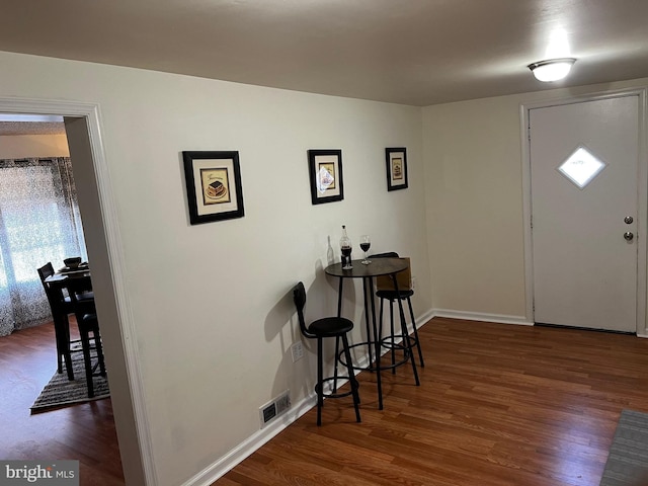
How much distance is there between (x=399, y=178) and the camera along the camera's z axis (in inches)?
178

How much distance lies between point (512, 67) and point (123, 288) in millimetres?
2608

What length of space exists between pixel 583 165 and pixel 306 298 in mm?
2804

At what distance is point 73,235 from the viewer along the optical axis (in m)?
6.58

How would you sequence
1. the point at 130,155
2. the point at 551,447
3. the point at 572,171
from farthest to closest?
the point at 572,171, the point at 551,447, the point at 130,155

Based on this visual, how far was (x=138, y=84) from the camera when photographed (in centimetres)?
227

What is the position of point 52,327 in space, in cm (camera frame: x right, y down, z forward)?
(-350, 109, 617)

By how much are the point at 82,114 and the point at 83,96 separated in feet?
0.27

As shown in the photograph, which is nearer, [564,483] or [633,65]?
[564,483]

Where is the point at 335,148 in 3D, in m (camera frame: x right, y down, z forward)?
(0.09, -0.72, 3.64)

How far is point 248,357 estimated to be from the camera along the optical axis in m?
2.90

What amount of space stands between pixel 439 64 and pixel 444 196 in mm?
2400

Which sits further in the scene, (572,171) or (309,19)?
(572,171)

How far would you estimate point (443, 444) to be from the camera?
2.83m

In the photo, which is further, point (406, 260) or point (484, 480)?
point (406, 260)

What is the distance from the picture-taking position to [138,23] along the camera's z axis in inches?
62.8

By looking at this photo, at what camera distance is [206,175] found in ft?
8.50

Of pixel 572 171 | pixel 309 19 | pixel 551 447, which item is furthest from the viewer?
pixel 572 171

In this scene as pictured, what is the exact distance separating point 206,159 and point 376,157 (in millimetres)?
1944

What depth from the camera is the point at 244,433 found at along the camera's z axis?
288 cm

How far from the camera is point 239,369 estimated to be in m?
2.84

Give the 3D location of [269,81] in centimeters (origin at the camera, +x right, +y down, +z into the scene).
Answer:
(-32, -95, 281)

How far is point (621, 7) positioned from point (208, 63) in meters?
1.73
